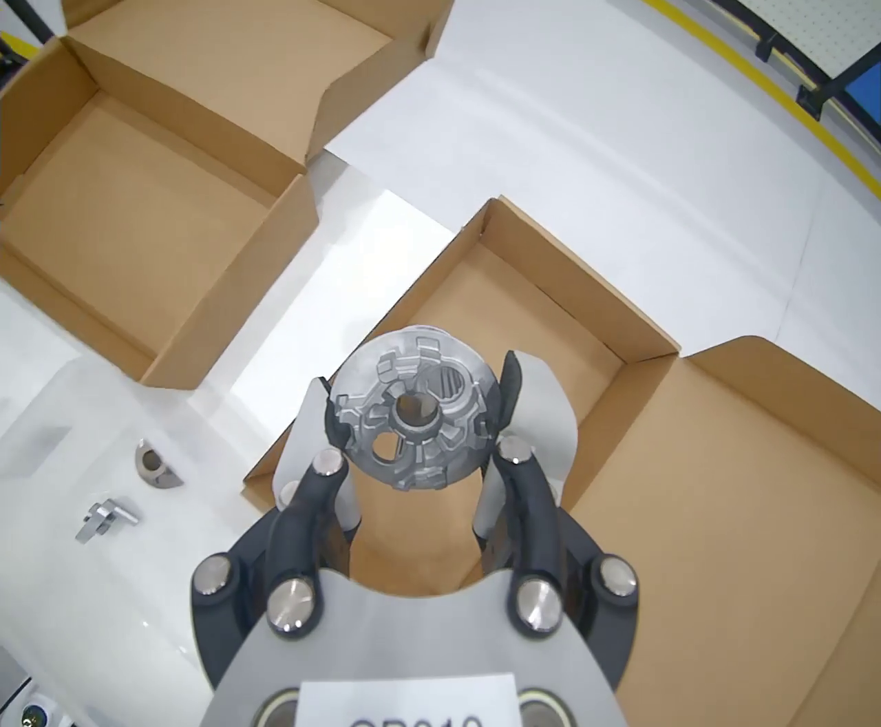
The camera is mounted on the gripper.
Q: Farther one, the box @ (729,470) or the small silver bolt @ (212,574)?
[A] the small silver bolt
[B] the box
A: [B] the box
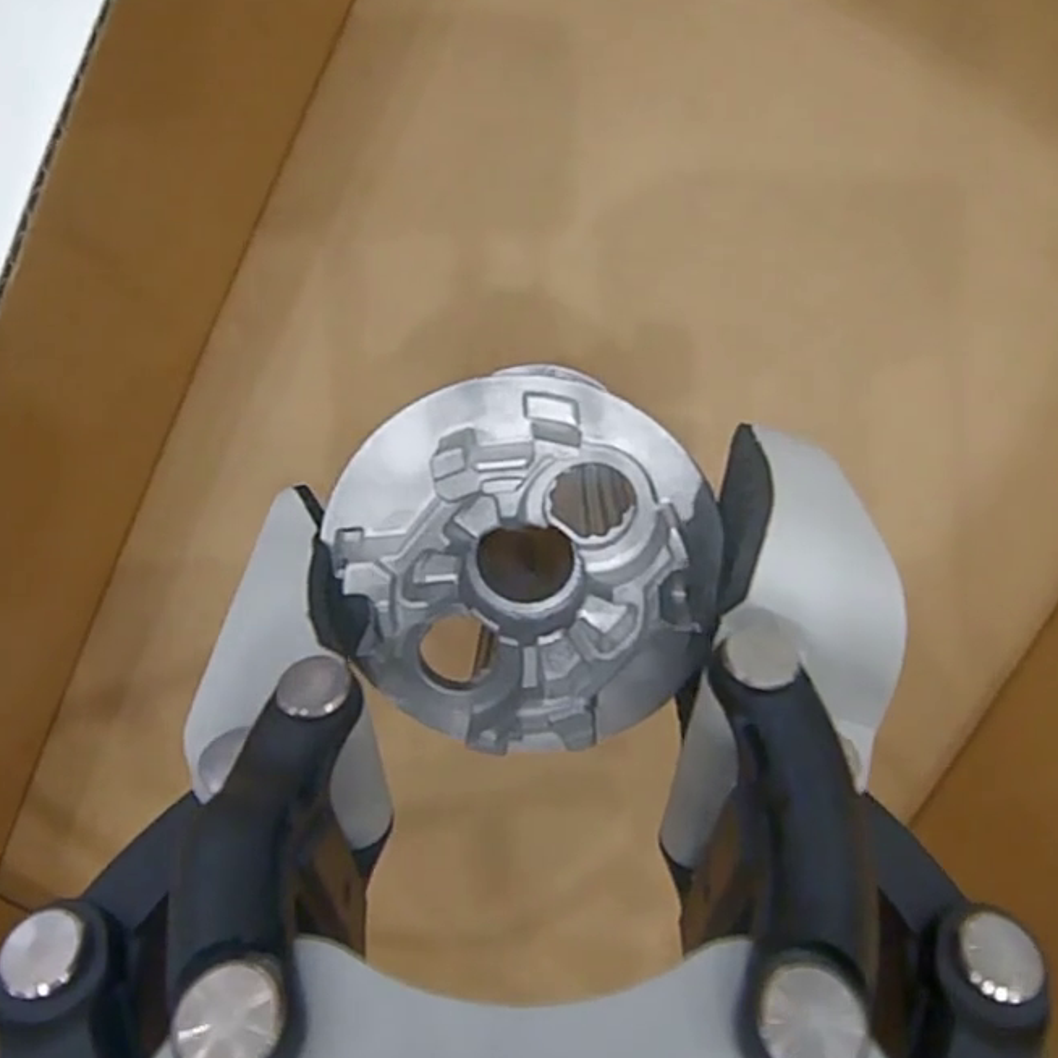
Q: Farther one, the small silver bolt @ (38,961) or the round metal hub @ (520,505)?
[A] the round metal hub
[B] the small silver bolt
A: [A] the round metal hub
